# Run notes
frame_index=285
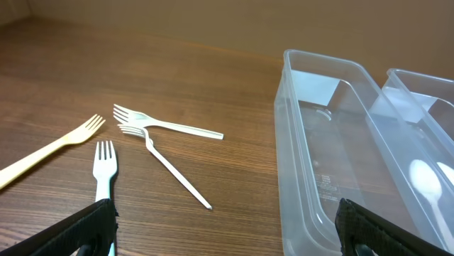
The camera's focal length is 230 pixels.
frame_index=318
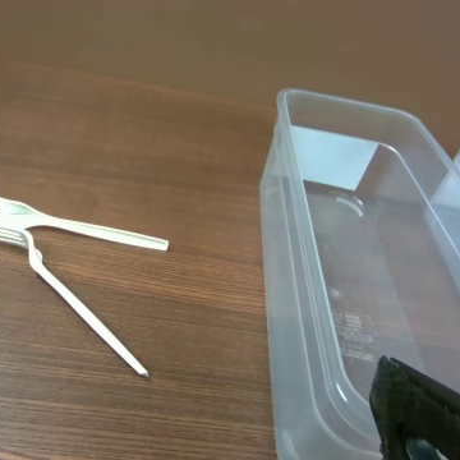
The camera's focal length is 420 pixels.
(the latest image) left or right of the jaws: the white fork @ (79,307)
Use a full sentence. In the photo, the white fork @ (79,307) is found to the left of the gripper.
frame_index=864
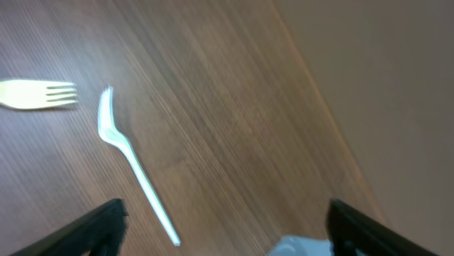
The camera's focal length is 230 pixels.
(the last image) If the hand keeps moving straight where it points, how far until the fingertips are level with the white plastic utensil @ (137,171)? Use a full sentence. Counting only the direction the gripper points, the white plastic utensil @ (137,171) is ahead of the jaw tips by 11.6 centimeters.
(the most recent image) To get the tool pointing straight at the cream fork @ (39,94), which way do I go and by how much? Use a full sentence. For the TCP to aim directly at the cream fork @ (39,94), the required in-plane correction is 16.7 centimeters left and 1.1 centimeters up.
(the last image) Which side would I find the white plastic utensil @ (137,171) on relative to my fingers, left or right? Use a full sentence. With the gripper as reference, the white plastic utensil @ (137,171) sits to the left.
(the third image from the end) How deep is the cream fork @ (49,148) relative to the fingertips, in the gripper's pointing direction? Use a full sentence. Measured along the approach axis, the fingertips are short of the cream fork @ (49,148) by 16.5 centimeters.
